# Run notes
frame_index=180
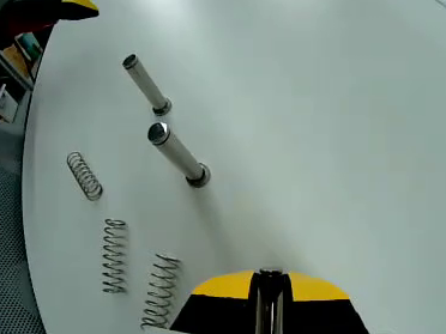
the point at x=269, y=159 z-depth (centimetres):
16.4
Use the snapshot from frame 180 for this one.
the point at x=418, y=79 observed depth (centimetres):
15.6
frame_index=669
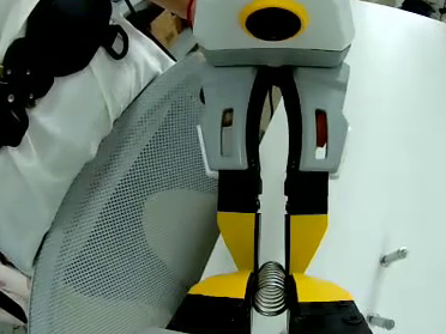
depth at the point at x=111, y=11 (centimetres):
20.3
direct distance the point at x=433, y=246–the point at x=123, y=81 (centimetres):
39.6
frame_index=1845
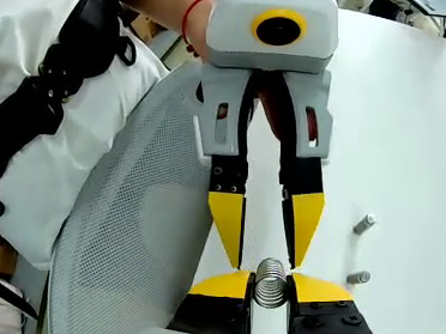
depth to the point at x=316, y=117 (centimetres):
14.6
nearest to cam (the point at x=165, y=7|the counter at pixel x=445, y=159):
point at x=165, y=7
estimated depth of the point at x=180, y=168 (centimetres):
36.0
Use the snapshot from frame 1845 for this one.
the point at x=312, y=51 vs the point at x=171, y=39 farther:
point at x=171, y=39
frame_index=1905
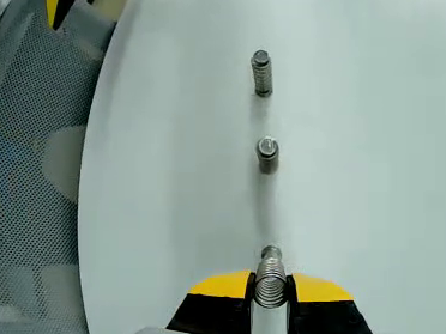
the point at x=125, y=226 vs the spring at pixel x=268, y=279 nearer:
spring at pixel x=268, y=279
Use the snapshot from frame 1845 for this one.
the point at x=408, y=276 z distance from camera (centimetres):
25.9
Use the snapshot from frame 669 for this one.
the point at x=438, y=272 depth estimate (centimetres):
20.4
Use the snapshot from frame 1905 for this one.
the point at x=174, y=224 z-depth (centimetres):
22.4
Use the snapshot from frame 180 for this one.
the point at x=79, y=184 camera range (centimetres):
19.5
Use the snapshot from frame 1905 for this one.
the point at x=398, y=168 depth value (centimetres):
19.4
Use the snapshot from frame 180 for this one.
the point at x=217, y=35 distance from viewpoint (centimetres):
23.1
